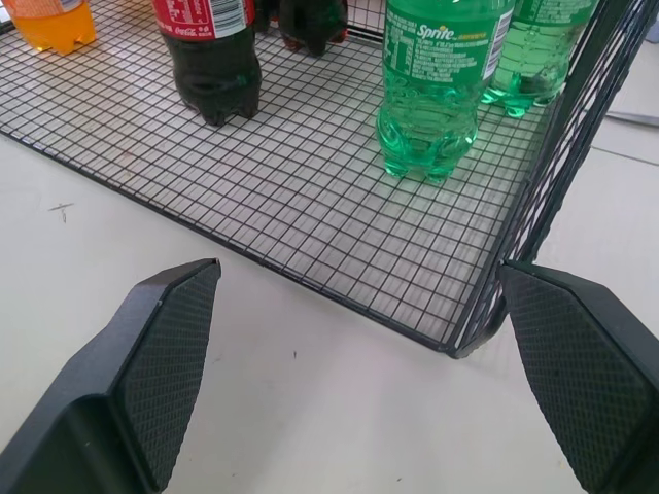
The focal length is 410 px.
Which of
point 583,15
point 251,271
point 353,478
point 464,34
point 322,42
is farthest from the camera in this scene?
point 322,42

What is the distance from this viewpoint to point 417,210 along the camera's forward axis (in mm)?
246

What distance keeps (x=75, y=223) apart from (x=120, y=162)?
0.186 ft

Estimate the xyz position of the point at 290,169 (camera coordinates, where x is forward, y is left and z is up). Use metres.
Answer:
(0.270, 0.023, 0.051)

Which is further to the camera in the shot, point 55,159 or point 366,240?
point 55,159

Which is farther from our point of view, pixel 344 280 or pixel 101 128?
pixel 101 128

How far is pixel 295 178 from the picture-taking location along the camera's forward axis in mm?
265

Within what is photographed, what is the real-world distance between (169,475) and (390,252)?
0.568ft

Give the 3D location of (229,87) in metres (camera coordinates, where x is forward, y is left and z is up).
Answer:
(0.282, 0.067, 0.110)

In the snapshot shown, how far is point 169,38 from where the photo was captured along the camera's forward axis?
25.2 cm

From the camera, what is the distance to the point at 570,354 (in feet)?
0.241

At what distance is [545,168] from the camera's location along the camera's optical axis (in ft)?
0.390

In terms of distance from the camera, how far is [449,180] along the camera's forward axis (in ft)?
0.862

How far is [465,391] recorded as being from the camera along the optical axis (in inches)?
6.97

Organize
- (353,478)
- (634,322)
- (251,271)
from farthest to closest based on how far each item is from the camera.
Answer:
(251,271) > (353,478) > (634,322)

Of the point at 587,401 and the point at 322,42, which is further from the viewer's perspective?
the point at 322,42

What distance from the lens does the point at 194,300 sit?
0.275 ft

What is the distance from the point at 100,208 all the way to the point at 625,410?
26.6cm

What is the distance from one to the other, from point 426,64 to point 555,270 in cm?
14.7

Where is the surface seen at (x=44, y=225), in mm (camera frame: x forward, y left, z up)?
(238, 166, 12)

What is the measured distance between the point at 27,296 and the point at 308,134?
197 mm

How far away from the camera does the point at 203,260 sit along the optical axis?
94mm

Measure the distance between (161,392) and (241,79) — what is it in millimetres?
259
